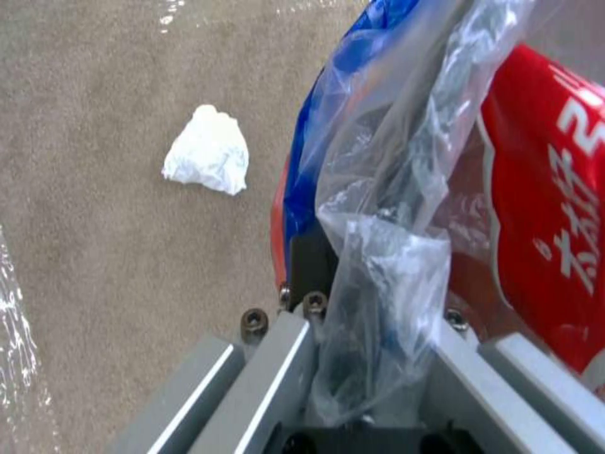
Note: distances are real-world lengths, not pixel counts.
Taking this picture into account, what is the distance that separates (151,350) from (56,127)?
0.237 metres

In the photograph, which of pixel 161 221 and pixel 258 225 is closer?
pixel 161 221

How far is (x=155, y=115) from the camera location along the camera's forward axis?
40.8 centimetres

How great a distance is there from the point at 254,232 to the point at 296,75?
19.9 cm

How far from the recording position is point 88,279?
0.378 metres

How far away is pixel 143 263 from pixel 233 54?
0.254 metres

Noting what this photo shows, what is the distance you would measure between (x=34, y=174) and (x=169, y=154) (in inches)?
6.04

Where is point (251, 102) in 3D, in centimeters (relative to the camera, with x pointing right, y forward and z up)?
(-7.5, 46.0, 13.9)

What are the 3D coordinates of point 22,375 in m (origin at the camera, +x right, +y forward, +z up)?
(-0.321, 0.352, -0.128)

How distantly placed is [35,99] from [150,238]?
0.576 ft

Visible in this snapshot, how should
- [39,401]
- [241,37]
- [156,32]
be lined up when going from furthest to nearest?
[241,37] → [156,32] → [39,401]

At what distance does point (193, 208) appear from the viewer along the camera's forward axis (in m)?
0.425

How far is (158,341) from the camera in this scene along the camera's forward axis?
40.9 centimetres

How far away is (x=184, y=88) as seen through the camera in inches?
16.63

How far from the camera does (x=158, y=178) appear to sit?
0.408 m

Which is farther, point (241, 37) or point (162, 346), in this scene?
point (241, 37)

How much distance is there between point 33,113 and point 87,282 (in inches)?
6.38

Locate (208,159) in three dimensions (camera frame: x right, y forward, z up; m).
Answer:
(-0.124, 0.411, 0.067)

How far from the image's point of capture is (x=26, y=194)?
357 mm

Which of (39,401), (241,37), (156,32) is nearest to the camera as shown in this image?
(39,401)

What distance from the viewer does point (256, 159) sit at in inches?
18.22

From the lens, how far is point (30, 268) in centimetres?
35.7

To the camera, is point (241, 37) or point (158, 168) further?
point (241, 37)
